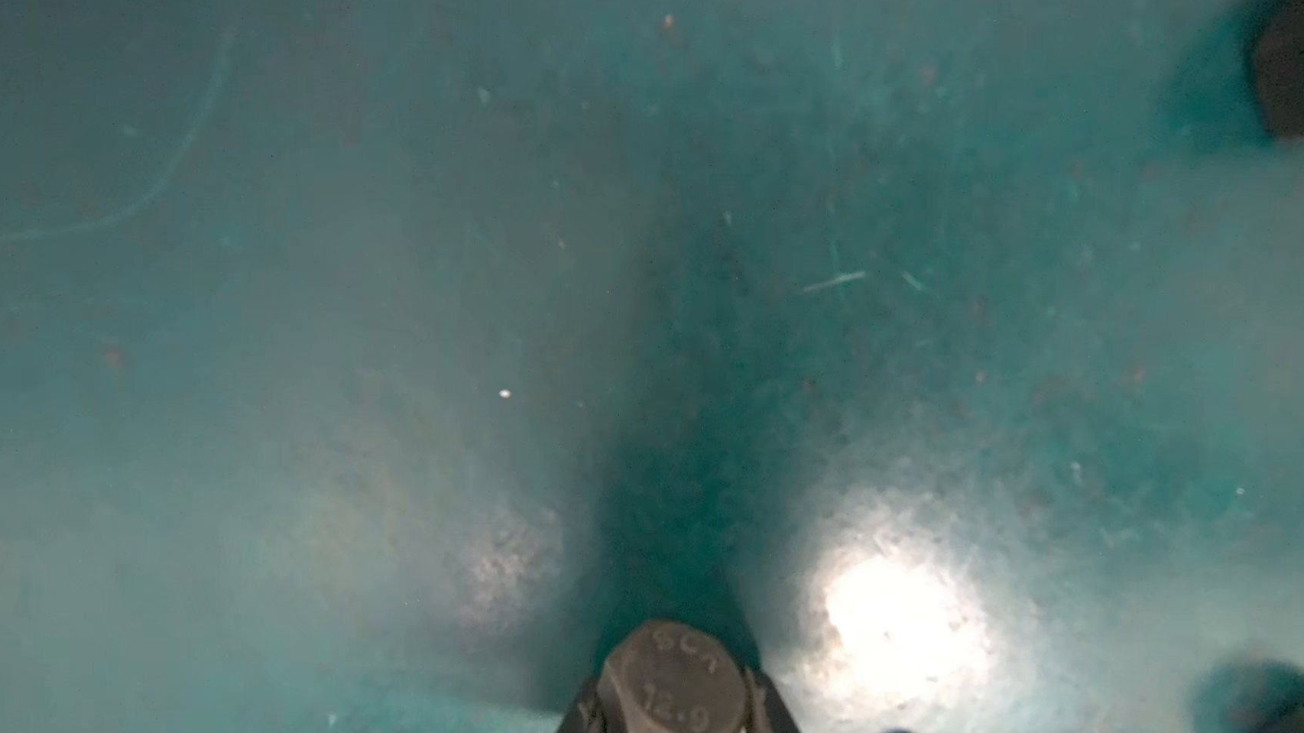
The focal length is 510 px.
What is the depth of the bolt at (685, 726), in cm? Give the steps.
Physical span ≈ 2.2 cm
Edges: (607, 731), (741, 724)
Span in the image = √((741 - 607)² + (731 - 724)²) = 134 px
Depth = focal length × physical span / span in the image = 510 × 2.2 / 134 = 8.4 cm
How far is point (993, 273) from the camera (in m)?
0.07
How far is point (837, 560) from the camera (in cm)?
8.7
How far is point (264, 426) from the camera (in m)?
0.09
